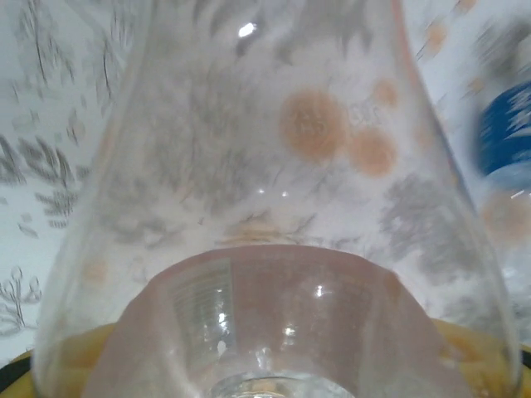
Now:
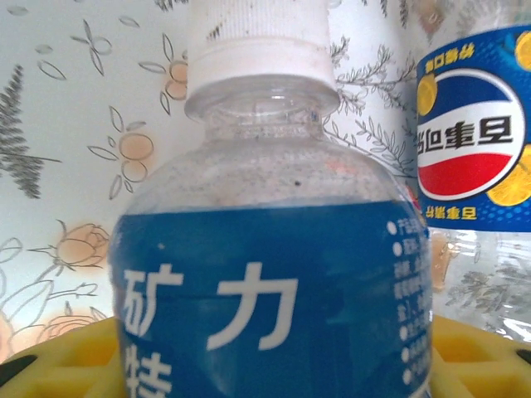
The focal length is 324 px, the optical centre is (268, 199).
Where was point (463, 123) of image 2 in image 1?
out of view
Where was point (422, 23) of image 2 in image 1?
out of view
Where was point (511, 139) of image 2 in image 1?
out of view
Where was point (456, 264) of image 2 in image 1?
out of view
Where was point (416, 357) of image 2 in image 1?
moved
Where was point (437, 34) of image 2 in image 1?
out of view
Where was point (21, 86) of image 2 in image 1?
out of view
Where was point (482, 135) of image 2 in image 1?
out of view
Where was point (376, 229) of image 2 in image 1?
out of view
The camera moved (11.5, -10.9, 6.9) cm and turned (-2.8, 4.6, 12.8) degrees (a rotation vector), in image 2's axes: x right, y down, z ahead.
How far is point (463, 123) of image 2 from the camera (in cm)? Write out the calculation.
Match in image 1: out of view, so can't triangulate
Depth by eye ≈ 12.8 cm
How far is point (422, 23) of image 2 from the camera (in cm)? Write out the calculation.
Match in image 1: out of view, so can't triangulate
Depth by eye ≈ 17.4 cm
